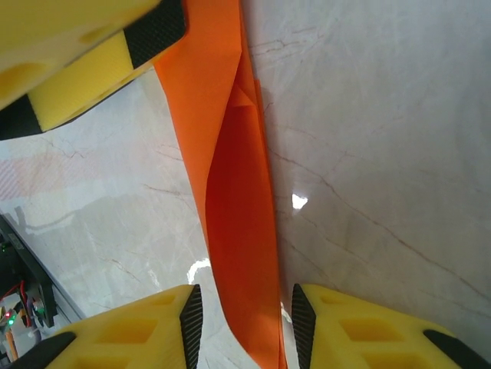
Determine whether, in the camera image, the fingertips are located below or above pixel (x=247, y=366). above
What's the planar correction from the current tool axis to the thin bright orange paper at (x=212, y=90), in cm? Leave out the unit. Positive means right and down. -1.1, -5.8
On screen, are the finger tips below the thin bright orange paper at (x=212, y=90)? yes
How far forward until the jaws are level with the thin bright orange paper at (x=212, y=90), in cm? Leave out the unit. 2.7
